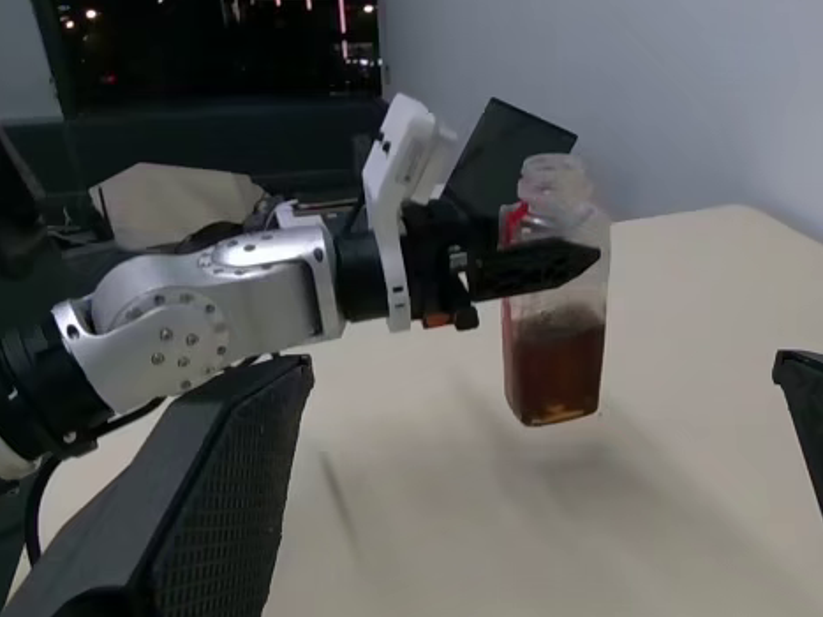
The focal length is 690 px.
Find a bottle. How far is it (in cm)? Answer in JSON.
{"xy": [552, 332], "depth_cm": 38.9}
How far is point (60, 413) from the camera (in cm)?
28.9
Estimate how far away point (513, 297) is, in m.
0.369
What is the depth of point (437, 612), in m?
0.345
